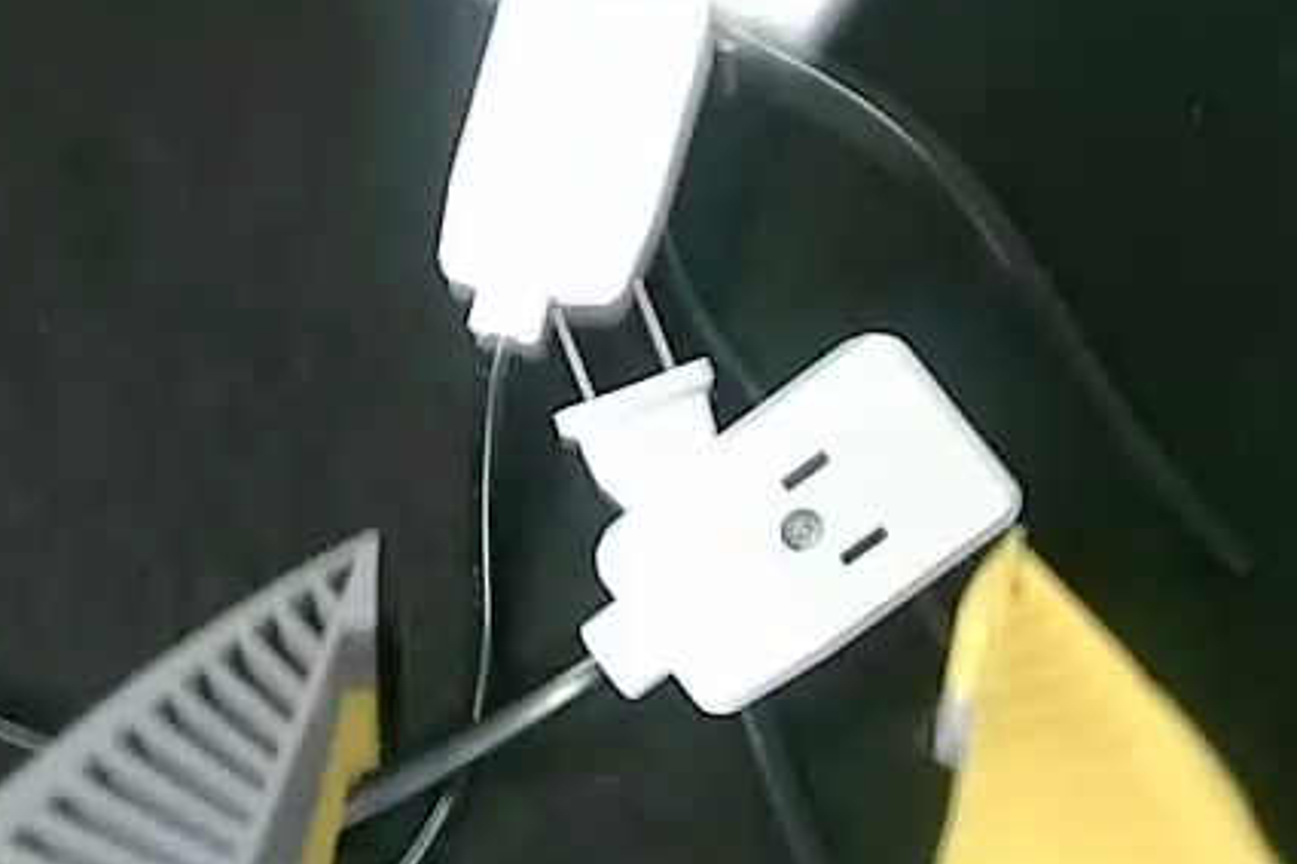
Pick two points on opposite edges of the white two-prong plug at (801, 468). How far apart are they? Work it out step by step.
Physical size: about 5.3 cm
Edge pixels: (608, 587), (939, 385)
Apparent size = sqrt((939 - 608)^2 + (587 - 385)^2) = 388 px
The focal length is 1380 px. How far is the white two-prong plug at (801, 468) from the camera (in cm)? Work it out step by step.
Depth = focal length * physical size / apparent size = 1380 * 5.3 / 388 = 18.9 cm
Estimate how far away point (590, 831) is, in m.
0.201
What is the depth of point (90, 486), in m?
0.224
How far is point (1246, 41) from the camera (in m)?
0.224
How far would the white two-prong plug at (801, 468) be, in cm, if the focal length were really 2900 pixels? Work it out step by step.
Depth = focal length * physical size / apparent size = 2900 * 5.3 / 388 = 39.6 cm
